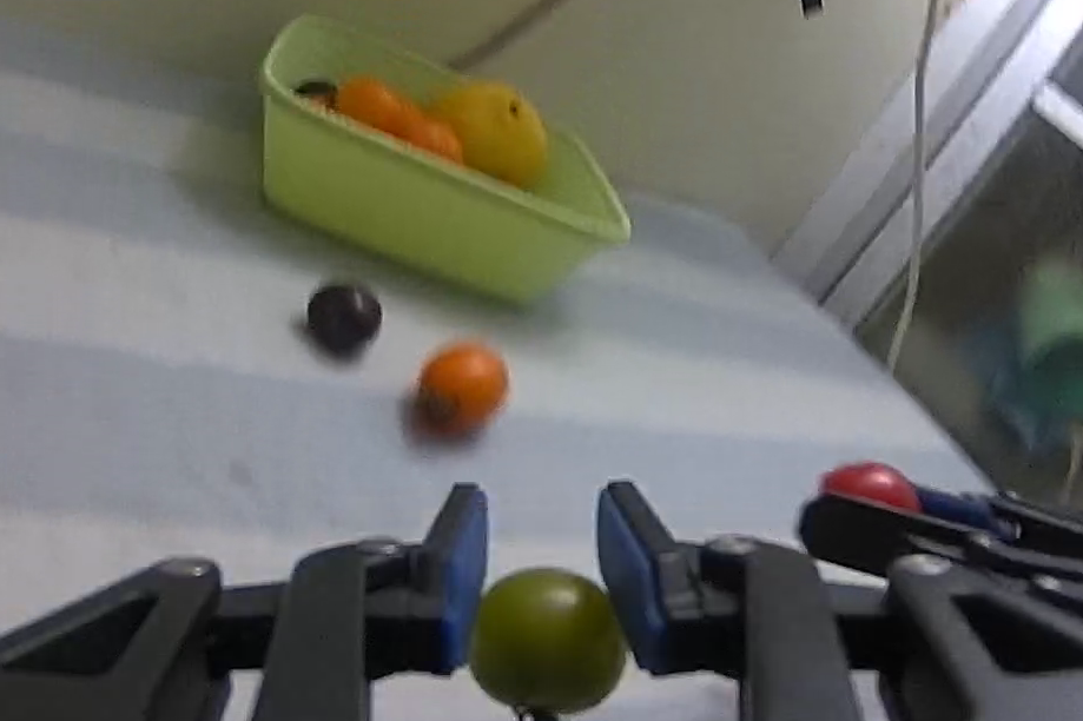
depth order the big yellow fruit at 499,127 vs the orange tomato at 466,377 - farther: the big yellow fruit
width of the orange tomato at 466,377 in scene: 34 mm
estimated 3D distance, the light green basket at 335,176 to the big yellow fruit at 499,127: 122 mm
